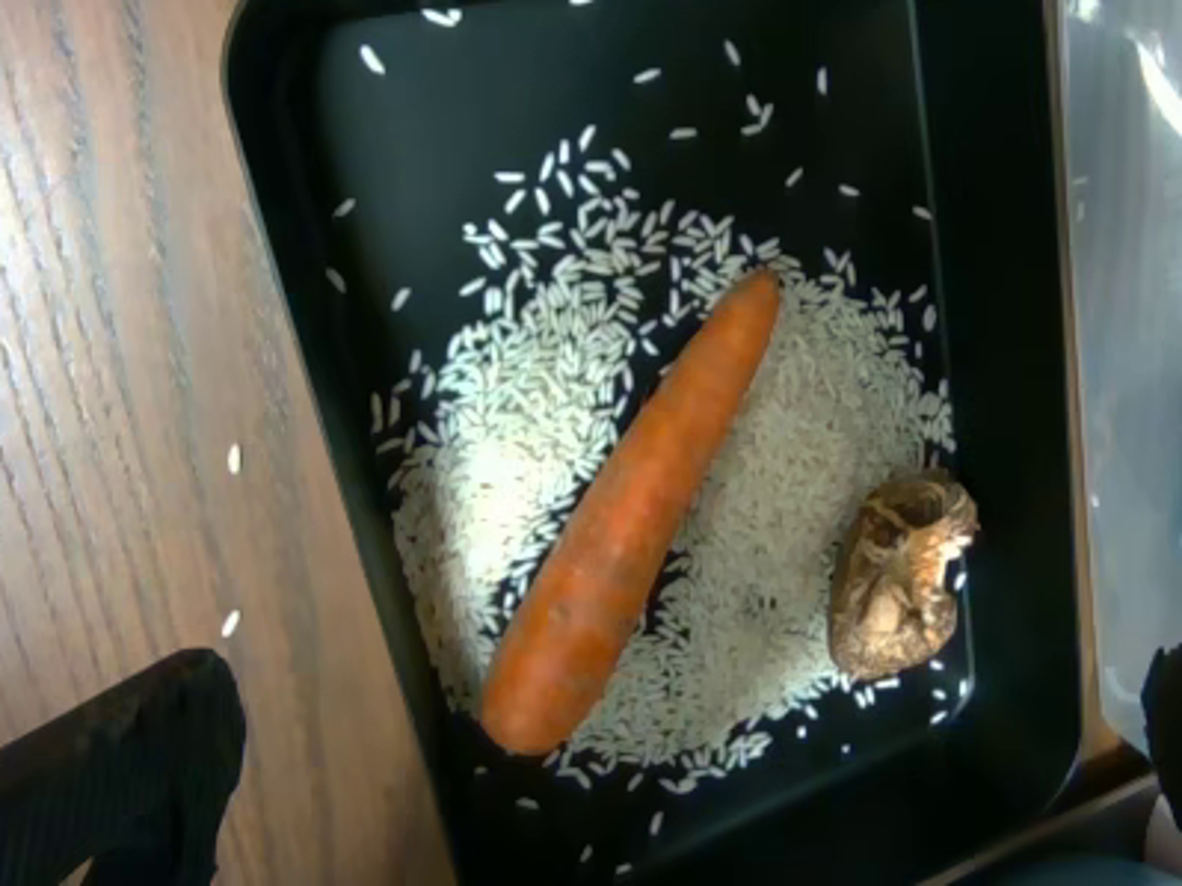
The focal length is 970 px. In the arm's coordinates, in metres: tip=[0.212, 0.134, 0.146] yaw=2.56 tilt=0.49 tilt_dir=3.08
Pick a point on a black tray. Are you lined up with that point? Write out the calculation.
Black tray: at (336, 205)
Spot straight below the gripper: (423, 368)
Offset right in the image ≈ -0.017 m
Offset up in the image ≈ 0.039 m
Image right, in the arm's axes = (cos(yaw), sin(yaw)) = (cos(2.56), sin(2.56)) = (-0.836, 0.549)
Image up, in the arm's axes = (-sin(yaw), cos(yaw)) = (-0.549, -0.836)
Move = offset right × image right + offset up × image up = -0.017 × (-0.836, 0.549) + 0.039 × (-0.549, -0.836) = (-0.007, -0.042) m
Goal = tip + move = (0.212, 0.134) + (-0.007, -0.042) = (0.205, 0.092) m
Length of the move = √((-0.007)² + (-0.042)²) = 0.043 m
Lined up (within 0.02 m)? 0.043 ≥ 0.02, so no
